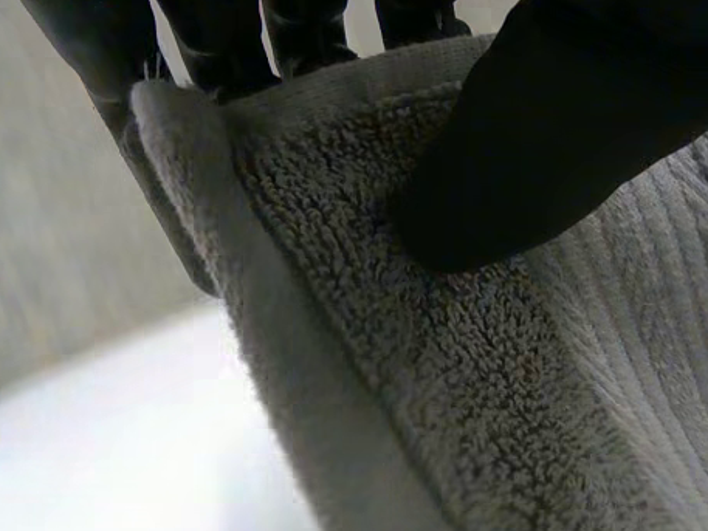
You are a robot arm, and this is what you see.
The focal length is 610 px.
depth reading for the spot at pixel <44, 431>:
0.528m
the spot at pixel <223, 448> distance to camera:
0.399m
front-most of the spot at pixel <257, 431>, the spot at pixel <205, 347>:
The spot at pixel <257, 431>
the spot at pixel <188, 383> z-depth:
0.509m
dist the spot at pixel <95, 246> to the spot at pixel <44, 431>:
0.169m
